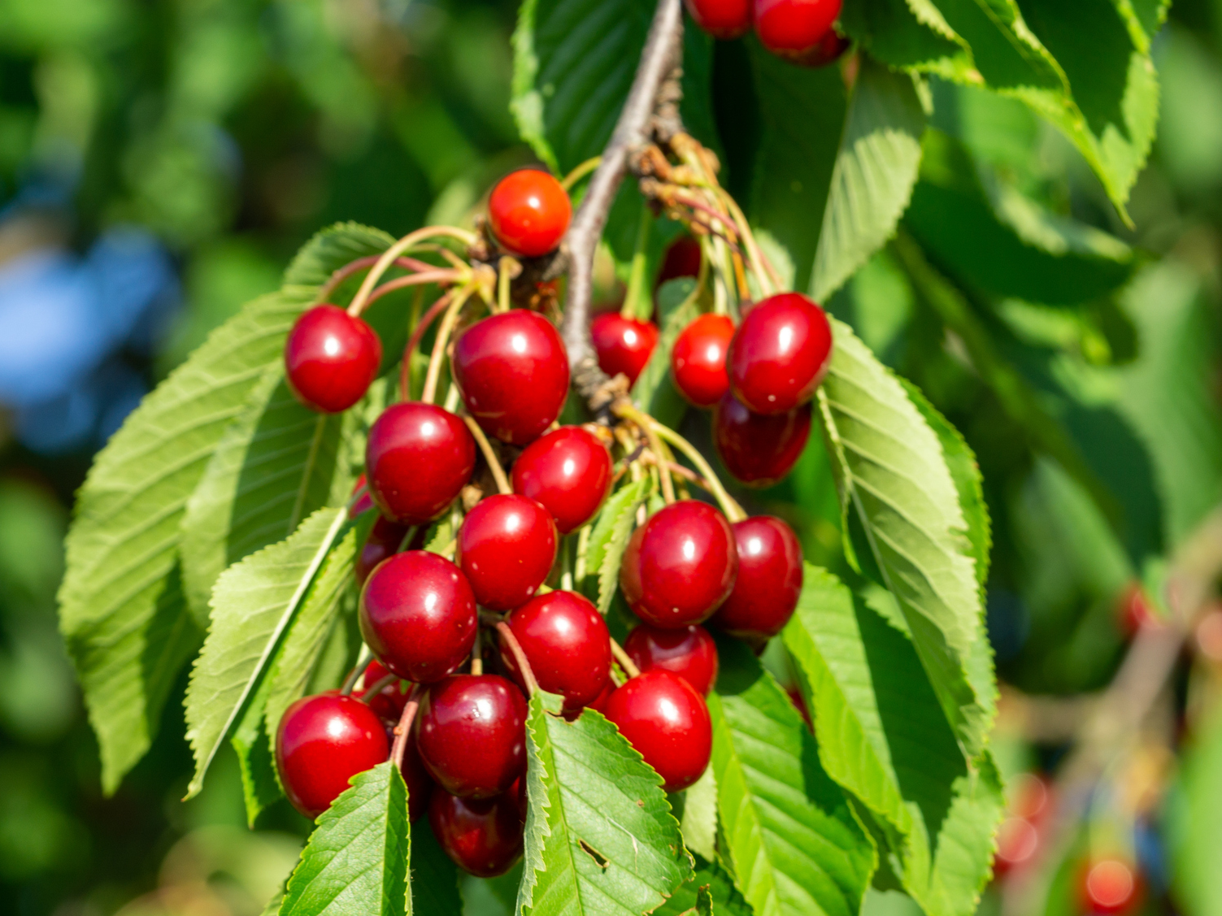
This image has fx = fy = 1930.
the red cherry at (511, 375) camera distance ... 332 mm.
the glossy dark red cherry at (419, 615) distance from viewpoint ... 309 mm.
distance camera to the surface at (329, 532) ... 343 mm.
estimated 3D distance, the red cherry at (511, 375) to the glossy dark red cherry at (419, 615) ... 50 mm.
